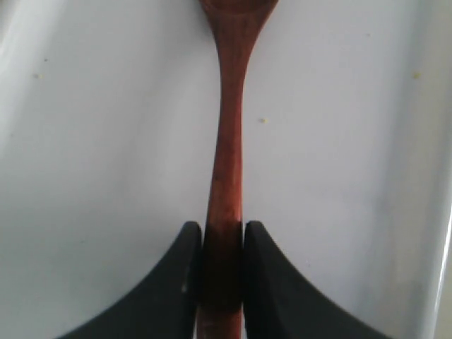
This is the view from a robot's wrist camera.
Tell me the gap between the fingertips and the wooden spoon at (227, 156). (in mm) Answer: 32
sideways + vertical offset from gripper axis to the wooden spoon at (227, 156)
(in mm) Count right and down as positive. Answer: 2, -31
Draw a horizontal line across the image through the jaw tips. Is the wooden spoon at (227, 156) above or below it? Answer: above
